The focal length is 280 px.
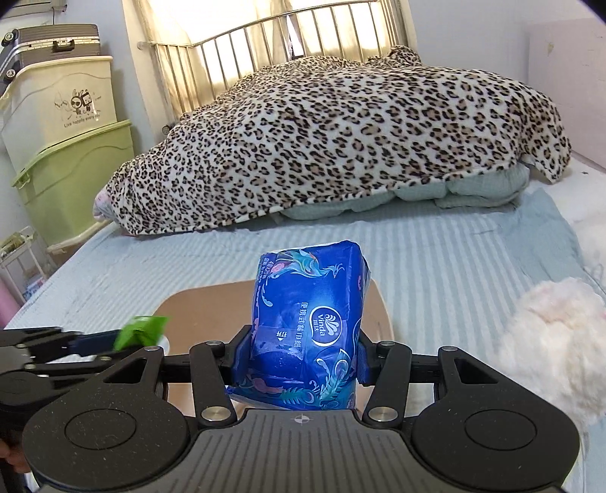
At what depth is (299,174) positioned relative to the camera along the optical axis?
2.101 ft

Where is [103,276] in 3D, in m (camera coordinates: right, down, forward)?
(-0.603, 0.032, 0.704)

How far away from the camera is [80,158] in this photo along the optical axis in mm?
934

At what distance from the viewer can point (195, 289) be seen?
381mm

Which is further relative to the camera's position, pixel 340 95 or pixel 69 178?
pixel 69 178

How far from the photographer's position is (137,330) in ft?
0.651

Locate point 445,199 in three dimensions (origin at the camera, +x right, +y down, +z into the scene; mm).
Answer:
(371, -173, 656)

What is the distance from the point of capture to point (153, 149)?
84.3 cm

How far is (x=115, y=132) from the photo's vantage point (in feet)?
3.705

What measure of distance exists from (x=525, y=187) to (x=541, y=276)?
0.320 meters

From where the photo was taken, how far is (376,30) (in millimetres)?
1280

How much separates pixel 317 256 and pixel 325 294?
0.063ft

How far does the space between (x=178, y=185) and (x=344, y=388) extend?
808mm

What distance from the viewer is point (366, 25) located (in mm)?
1280

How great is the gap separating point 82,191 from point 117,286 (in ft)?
2.406

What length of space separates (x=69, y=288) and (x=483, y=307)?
1087mm

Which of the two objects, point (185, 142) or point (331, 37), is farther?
point (331, 37)

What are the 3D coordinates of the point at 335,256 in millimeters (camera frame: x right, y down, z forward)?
(15, -4, 128)

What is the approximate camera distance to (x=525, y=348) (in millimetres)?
198

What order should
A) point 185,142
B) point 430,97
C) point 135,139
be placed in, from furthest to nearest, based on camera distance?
point 135,139 > point 185,142 > point 430,97

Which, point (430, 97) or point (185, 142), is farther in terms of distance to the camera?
point (185, 142)

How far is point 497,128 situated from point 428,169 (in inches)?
7.91

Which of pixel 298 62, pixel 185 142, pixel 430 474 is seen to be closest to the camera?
pixel 430 474
